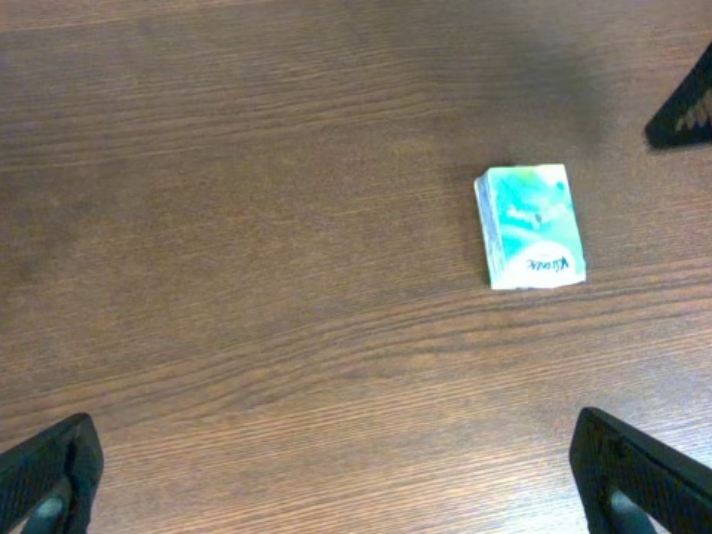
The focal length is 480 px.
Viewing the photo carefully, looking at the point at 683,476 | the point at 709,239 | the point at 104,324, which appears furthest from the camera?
the point at 709,239

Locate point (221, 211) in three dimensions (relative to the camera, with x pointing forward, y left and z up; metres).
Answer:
(0.308, 0.087, 0.036)

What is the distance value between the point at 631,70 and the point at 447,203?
18.4cm

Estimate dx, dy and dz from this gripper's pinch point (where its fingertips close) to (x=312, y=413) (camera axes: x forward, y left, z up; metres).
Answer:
(0.193, 0.022, -0.054)

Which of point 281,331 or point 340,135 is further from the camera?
point 340,135

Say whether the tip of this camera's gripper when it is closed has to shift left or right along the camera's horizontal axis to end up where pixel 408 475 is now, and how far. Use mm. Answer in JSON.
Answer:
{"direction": "right", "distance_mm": 35}

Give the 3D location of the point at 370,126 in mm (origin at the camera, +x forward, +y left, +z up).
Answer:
(333, -9, 97)

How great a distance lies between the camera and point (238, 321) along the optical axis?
29.5cm

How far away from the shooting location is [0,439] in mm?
265

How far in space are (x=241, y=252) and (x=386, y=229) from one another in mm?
95

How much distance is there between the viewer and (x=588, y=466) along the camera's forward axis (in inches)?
3.59

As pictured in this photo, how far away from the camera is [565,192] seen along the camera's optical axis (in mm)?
305

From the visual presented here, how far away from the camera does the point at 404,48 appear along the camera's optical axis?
350mm

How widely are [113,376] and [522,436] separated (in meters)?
0.250

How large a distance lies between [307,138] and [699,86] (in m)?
0.217

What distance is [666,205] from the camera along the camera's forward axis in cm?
34.5

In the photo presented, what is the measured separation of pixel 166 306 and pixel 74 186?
0.328 feet

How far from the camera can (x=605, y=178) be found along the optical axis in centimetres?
34.4

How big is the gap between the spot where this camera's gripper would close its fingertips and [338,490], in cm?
20.9

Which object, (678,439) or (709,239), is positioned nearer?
(678,439)

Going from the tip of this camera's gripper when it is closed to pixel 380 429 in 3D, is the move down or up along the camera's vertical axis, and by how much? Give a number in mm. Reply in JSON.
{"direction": "down", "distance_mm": 64}

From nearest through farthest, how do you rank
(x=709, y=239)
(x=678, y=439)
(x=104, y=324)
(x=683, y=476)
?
1. (x=683, y=476)
2. (x=104, y=324)
3. (x=678, y=439)
4. (x=709, y=239)

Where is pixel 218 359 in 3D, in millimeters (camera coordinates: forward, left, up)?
(288, 83, -56)

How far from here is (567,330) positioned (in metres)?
0.317

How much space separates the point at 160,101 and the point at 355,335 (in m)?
0.204

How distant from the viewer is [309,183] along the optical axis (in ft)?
1.048

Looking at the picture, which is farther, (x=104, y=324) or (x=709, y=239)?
(x=709, y=239)
